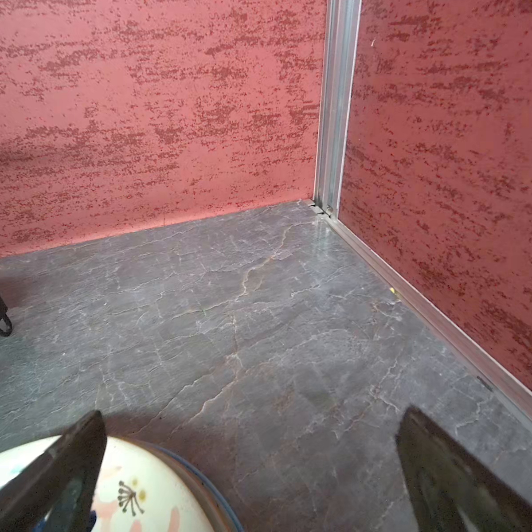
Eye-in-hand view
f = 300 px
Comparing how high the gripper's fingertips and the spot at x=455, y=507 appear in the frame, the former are higher.
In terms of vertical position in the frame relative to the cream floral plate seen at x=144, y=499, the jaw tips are further up.
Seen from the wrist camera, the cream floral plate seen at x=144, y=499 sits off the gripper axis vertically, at 9.2 cm down.
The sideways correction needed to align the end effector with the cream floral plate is 5.4 cm left.
